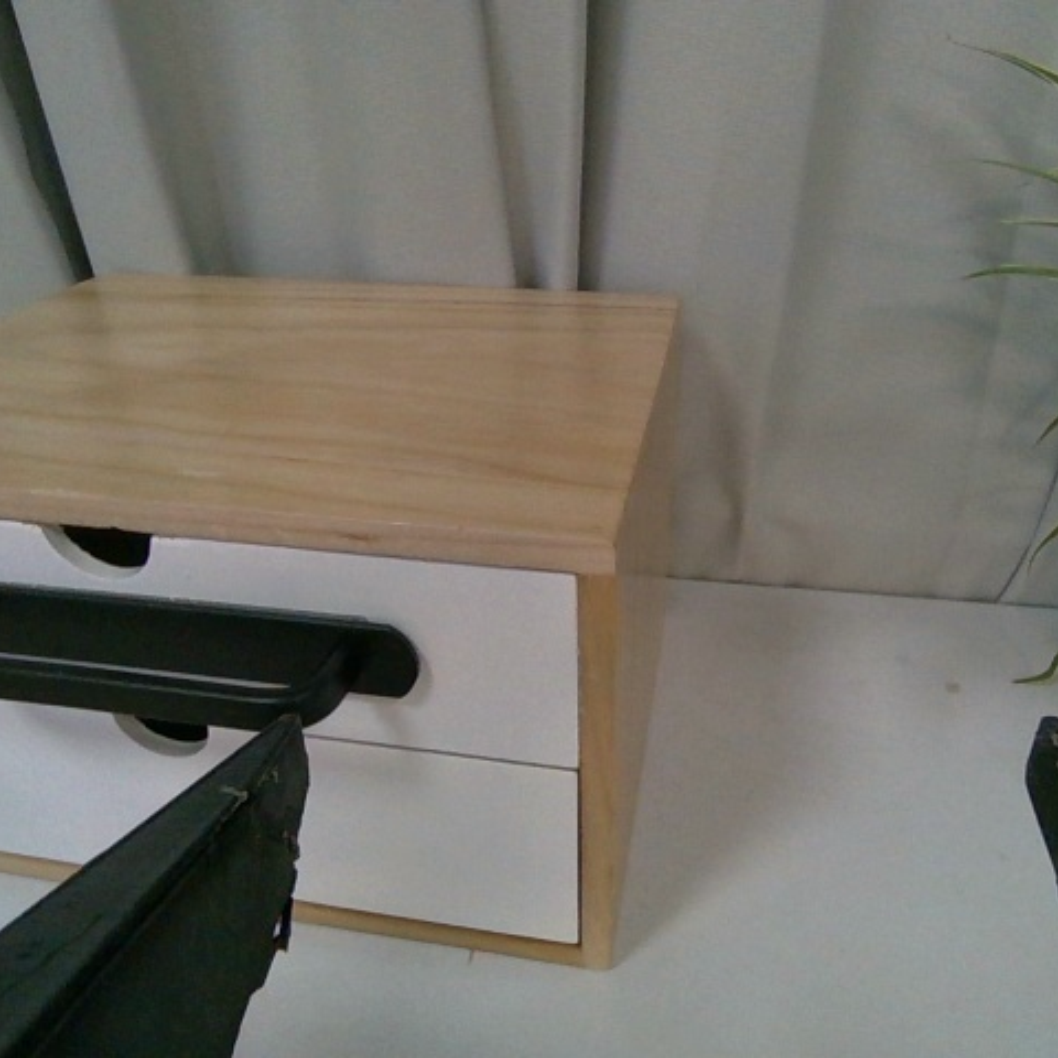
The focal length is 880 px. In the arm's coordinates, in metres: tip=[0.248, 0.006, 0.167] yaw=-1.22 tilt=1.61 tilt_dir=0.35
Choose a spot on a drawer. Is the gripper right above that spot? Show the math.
Drawer: pixel (501, 640)
Spot straight below the gripper: (639, 1043)
Error right in the image ≈ -0.034 m
Error up in the image ≈ 0.152 m
Image right, in the arm's axes = (cos(yaw), sin(yaw)) = (cos(-1.22), sin(-1.22)) = (0.344, -0.939)
Image up, in the arm's axes = (-sin(yaw), cos(yaw)) = (0.939, 0.344)
Move = error right · image right + error up · image up = -0.034 · (0.344, -0.939) + 0.152 · (0.939, 0.344) = (0.131, 0.084) m
New position = tip + move = (0.248, 0.006) + (0.131, 0.084) = (0.379, 0.090) m
Length of the move = √(0.131² + 0.084²) = 0.156 m
Lined up (within 0.02 m)? 0.156 ≥ 0.02, so no
